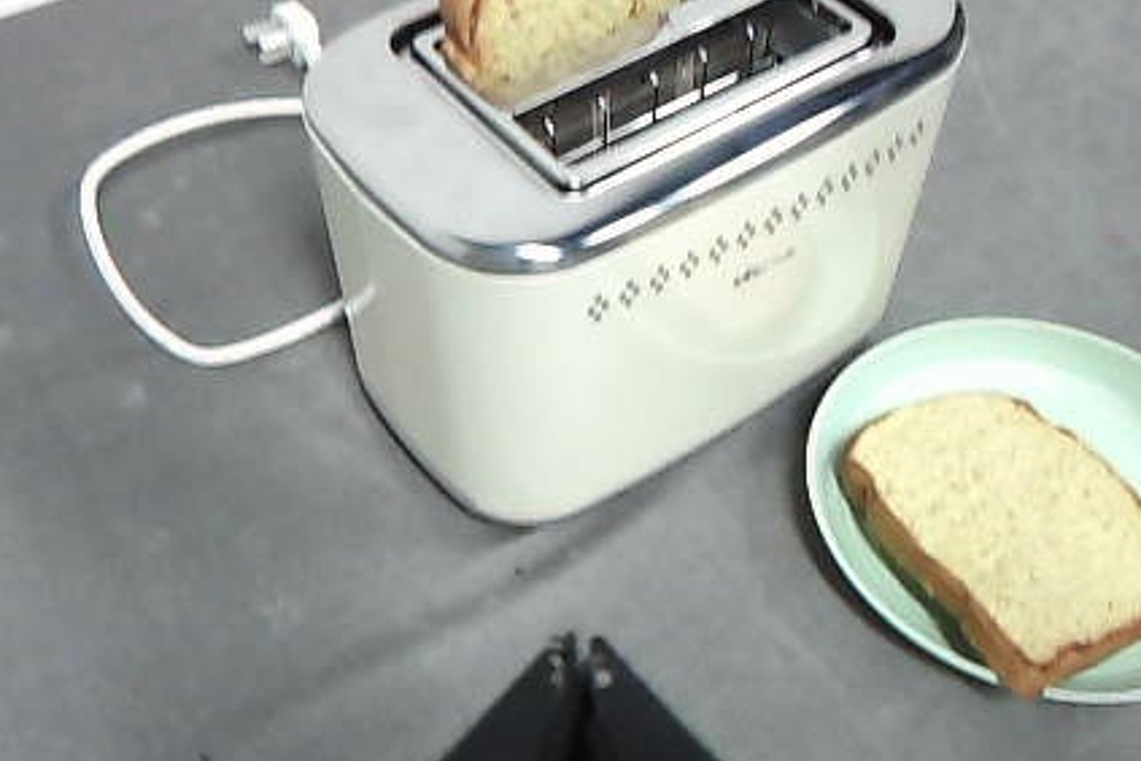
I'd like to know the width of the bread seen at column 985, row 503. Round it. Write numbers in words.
Fourteen centimetres.
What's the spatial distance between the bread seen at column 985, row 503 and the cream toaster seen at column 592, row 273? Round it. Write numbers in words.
Twenty-two centimetres.
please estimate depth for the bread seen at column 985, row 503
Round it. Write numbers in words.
Fifty-two centimetres.
